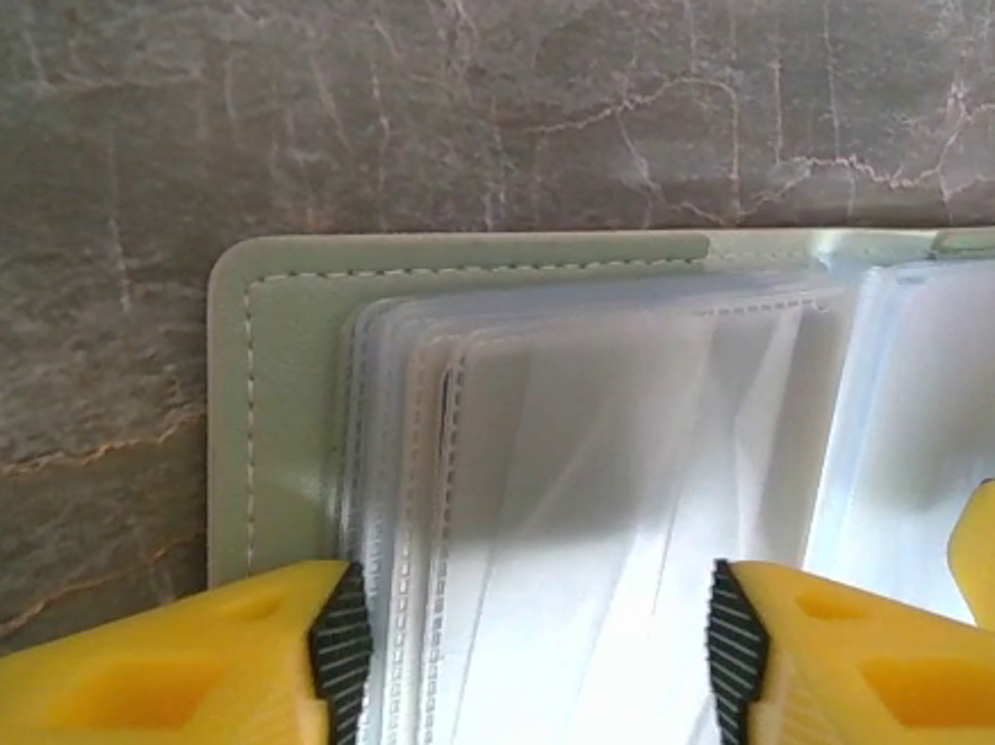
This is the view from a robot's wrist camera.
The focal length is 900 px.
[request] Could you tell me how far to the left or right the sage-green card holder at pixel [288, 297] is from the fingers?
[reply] 2.4 cm to the left
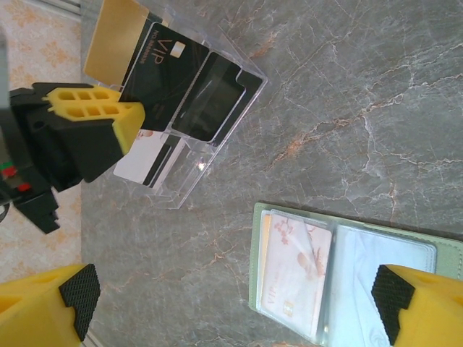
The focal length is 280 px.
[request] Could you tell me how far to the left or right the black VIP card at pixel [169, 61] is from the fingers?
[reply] 5.0 cm to the left
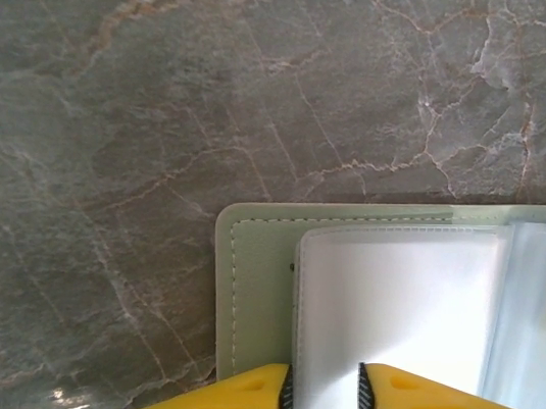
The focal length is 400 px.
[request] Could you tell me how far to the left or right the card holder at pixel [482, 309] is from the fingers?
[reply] 4.3 cm to the right
